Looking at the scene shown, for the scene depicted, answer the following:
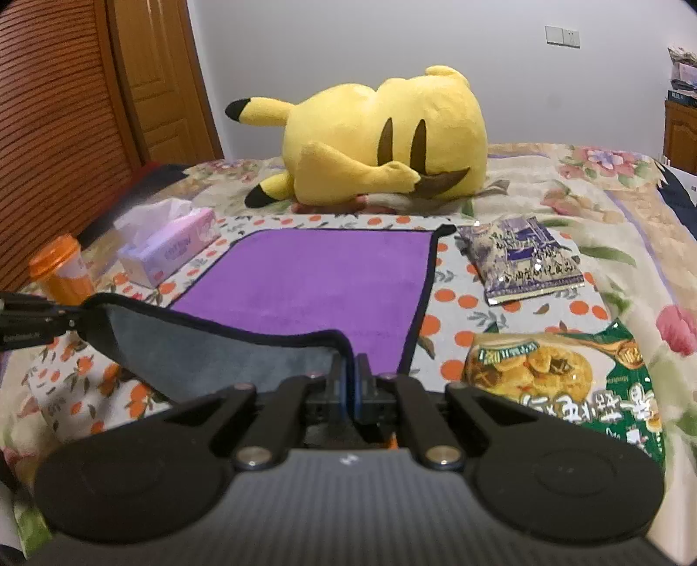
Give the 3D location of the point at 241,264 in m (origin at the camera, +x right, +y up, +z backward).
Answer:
(-0.144, 0.029, -0.413)

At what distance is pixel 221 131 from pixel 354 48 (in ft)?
3.296

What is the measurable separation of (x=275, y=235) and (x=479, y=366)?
0.367 meters

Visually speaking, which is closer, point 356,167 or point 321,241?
point 321,241

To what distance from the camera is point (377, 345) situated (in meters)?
0.267

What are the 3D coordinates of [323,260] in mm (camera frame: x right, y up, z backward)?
(-33, 31, -388)

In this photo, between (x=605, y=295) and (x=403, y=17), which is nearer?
(x=605, y=295)

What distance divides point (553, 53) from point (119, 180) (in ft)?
5.916

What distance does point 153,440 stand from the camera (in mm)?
54

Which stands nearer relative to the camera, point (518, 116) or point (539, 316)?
point (539, 316)

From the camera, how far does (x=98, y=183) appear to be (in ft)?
2.332

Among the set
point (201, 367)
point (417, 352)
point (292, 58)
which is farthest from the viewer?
point (292, 58)

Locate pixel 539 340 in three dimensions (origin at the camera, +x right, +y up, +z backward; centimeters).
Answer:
(12.9, -3.7, -19.0)

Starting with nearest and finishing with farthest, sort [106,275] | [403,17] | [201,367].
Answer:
[201,367] < [106,275] < [403,17]

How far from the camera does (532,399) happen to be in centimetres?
15.8

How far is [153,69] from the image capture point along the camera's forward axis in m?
1.200

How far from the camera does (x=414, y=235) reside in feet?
1.334

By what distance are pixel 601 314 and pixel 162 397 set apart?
423 millimetres

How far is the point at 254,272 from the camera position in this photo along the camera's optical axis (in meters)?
0.391

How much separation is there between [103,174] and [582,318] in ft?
3.747

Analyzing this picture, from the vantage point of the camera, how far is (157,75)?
123.9cm

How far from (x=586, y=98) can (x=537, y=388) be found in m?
1.600

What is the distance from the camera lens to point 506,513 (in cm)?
3.7
